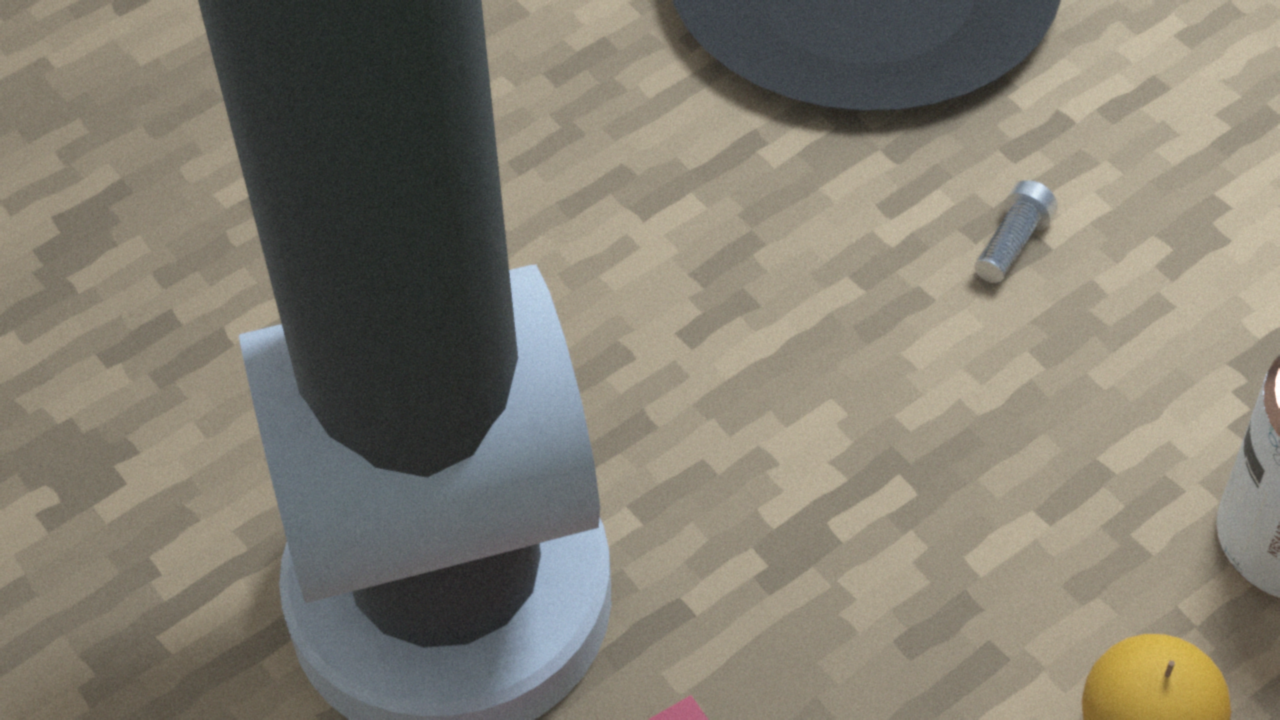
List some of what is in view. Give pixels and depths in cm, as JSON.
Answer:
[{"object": "bolt", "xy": [1016, 228], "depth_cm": 106.9}]

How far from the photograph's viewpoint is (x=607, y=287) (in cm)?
107.8

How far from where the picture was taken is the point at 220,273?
3.571ft

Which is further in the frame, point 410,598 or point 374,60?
point 410,598

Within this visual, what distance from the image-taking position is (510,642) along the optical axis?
922 mm

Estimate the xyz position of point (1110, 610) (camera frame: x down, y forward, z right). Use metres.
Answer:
(0.111, 0.964, 0.209)

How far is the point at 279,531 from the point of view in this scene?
0.998m

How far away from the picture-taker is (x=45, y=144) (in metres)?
1.142

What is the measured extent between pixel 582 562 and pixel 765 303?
0.628 ft

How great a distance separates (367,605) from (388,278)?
0.249 metres

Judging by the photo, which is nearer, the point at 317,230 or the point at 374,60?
the point at 374,60

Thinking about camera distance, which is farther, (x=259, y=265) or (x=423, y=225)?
(x=259, y=265)

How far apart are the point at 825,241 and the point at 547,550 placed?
242 millimetres

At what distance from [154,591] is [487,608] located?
0.563 ft

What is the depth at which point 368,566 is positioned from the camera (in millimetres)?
828

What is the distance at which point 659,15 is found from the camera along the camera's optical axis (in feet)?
3.898

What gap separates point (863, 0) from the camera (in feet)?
3.890

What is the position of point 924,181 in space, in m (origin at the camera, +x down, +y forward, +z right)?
(-0.091, 1.114, 0.146)
